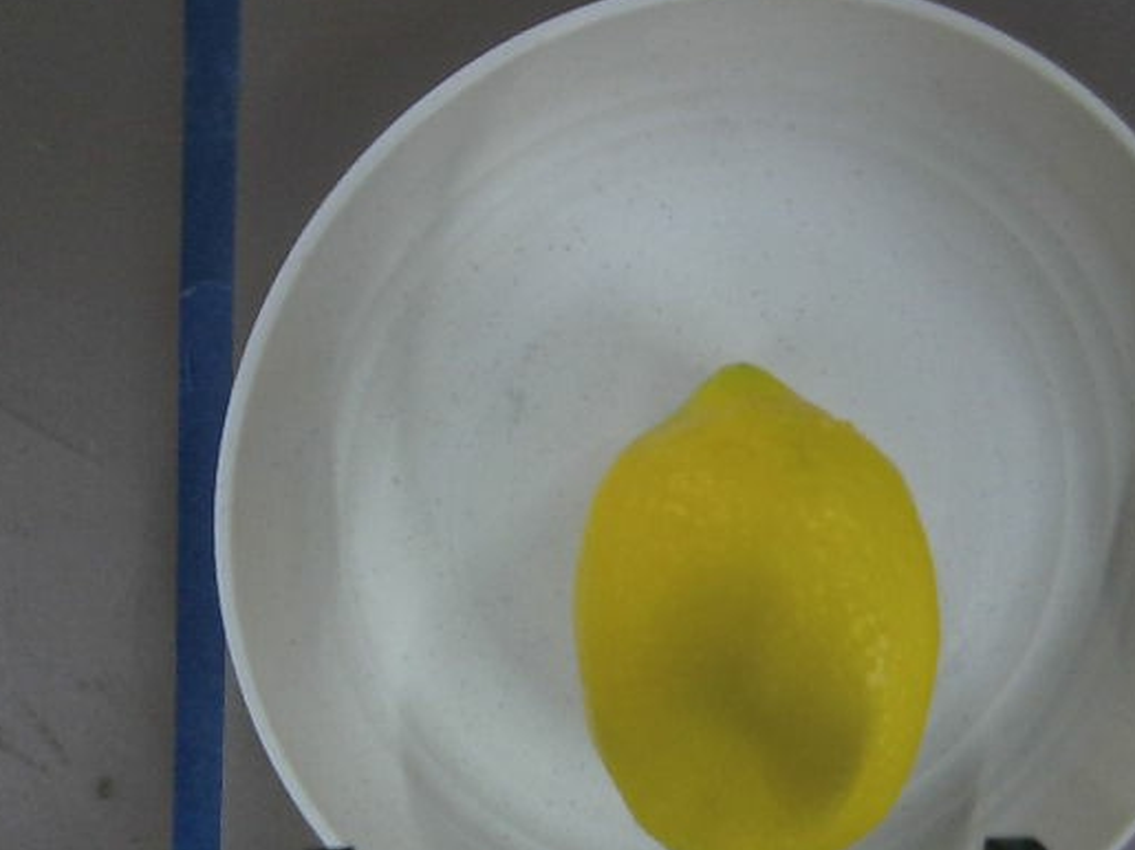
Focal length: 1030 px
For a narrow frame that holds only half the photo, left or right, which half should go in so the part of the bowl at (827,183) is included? Right.
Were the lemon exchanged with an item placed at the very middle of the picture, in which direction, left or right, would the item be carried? Right.
